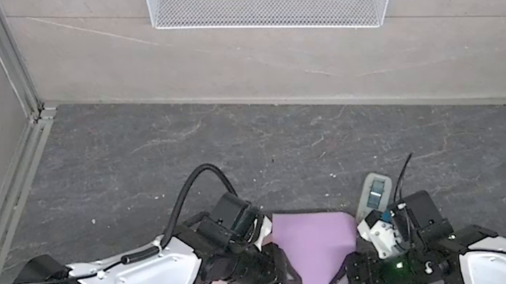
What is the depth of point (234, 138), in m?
1.17
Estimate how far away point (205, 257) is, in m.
0.66
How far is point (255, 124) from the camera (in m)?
1.19
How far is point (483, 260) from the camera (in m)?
0.61
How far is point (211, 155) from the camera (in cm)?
113.7
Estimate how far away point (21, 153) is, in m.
1.21
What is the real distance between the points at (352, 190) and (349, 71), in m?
0.29
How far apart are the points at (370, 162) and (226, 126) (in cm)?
33.1
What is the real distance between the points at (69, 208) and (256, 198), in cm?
37.8
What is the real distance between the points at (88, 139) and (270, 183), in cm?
42.0
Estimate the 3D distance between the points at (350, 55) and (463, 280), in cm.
63.9
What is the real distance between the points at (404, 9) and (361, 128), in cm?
27.4
